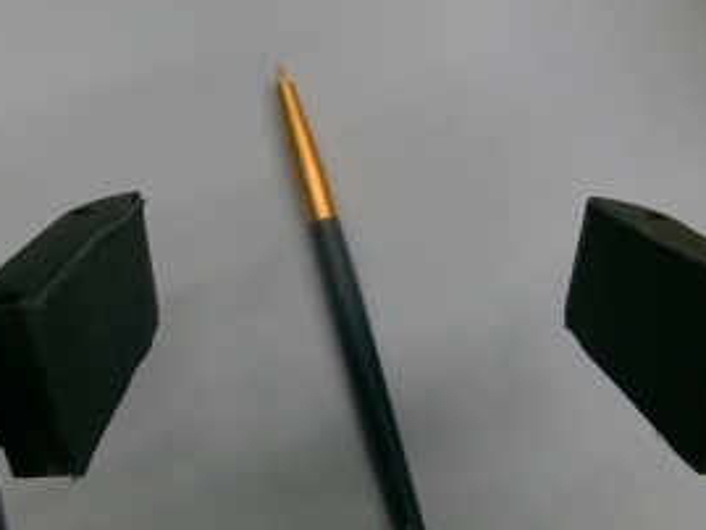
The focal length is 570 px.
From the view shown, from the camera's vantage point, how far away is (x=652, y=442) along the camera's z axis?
0.483ft

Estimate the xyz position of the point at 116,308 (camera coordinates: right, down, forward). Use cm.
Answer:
(-3.7, 0.7, 8.8)

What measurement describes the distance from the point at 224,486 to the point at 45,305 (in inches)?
2.91

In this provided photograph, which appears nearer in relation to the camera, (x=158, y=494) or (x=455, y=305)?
(x=158, y=494)

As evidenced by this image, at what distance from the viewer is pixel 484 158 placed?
15.2cm

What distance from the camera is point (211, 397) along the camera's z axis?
0.424 ft

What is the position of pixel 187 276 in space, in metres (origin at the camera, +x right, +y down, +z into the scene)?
(-0.039, 0.003, 0.133)

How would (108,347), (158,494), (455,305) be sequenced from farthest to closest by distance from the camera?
(455,305)
(158,494)
(108,347)

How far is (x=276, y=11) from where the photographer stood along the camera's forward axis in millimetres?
148

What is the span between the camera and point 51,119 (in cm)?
13.3

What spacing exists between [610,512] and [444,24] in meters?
0.13

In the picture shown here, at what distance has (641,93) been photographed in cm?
16.4

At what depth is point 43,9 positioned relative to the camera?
5.39 inches

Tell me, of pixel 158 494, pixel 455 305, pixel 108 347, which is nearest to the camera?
pixel 108 347

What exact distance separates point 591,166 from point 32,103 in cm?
14.3

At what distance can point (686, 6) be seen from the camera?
0.17m

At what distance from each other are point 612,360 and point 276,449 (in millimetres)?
75

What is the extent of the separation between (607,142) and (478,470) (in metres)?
0.10

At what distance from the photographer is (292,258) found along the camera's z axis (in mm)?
138

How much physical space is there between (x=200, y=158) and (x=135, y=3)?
0.04 m

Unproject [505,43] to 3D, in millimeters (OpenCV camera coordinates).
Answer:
(41, -60, 159)

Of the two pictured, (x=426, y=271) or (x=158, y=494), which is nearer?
(x=158, y=494)
